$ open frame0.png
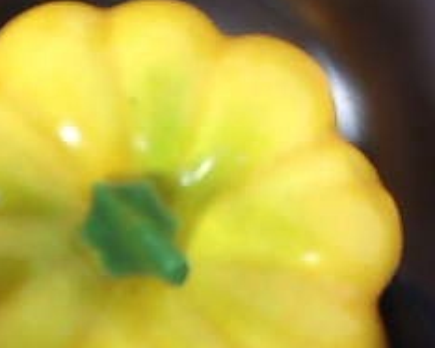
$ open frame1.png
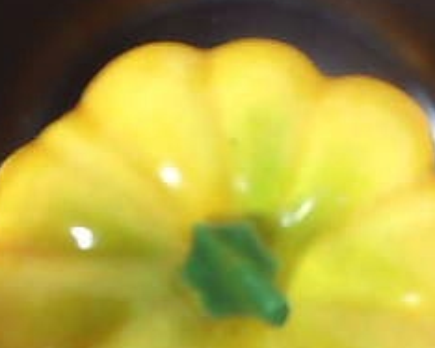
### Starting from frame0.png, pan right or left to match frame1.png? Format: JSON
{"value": "left"}

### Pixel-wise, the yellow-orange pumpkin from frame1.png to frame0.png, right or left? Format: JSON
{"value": "left"}

